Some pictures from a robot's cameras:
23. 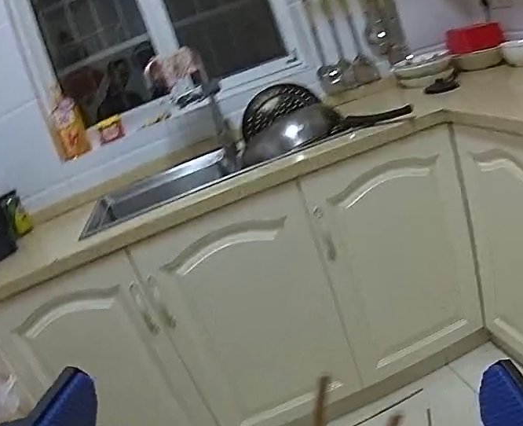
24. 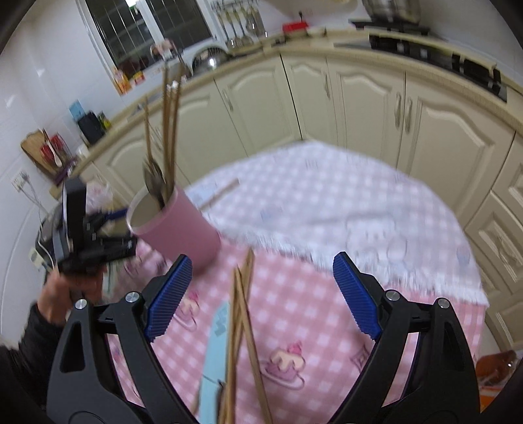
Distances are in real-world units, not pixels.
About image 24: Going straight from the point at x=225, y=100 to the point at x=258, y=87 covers 21 centimeters.
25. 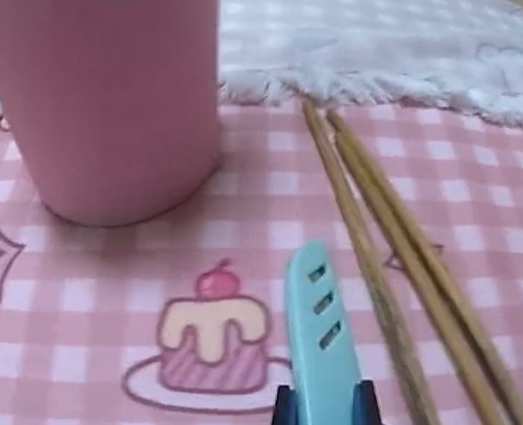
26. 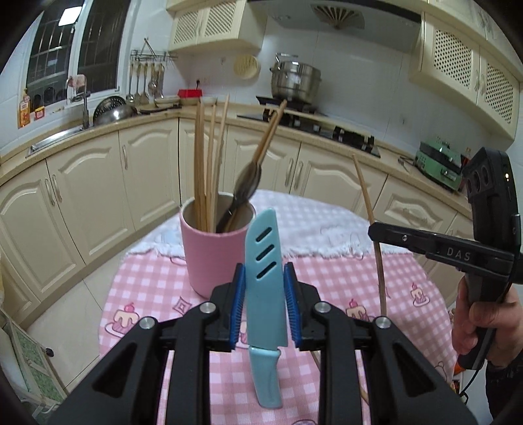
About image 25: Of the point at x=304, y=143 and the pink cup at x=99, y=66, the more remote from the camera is the point at x=304, y=143.
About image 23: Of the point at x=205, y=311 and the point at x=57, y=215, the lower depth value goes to the point at x=205, y=311.
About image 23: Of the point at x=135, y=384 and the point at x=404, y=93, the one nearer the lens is the point at x=135, y=384.
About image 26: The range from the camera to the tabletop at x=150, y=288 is 23 centimeters.
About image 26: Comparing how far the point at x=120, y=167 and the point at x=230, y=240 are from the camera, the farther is the point at x=120, y=167.
